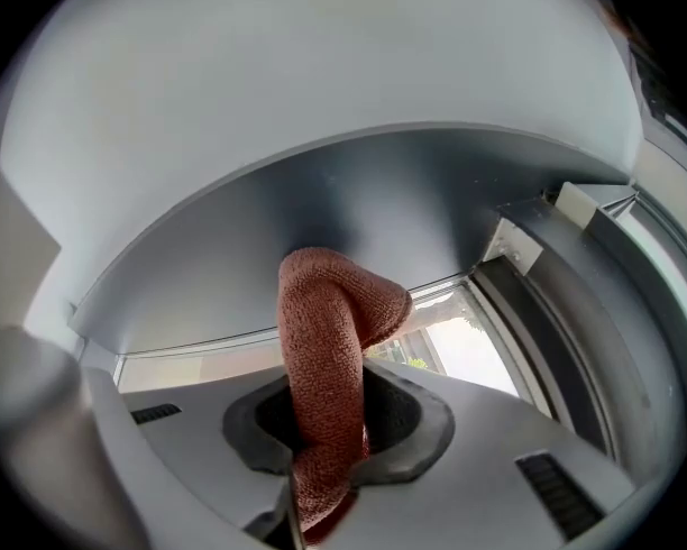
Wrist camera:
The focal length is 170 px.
distance from the rust-red cloth @ [320, 326] to point [421, 203] is roughly three inches
Measured from the camera, the rust-red cloth @ [320, 326] is three inches away.
The depth of point [406, 262] is five inches.
By my estimate, point [475, 180] is three inches from the camera.
